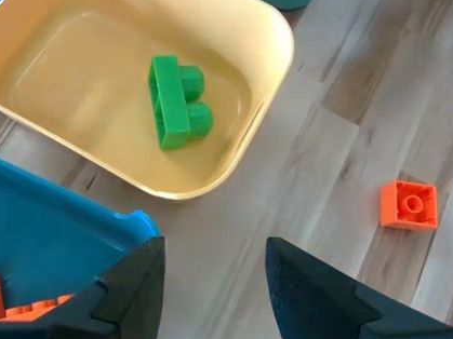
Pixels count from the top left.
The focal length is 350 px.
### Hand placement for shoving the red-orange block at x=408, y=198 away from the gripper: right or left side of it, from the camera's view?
left

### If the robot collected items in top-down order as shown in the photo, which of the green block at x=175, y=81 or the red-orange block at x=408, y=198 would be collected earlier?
the green block

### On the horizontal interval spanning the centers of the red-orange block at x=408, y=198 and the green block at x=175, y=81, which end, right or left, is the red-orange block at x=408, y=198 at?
right

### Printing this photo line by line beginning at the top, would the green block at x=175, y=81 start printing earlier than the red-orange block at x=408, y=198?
yes

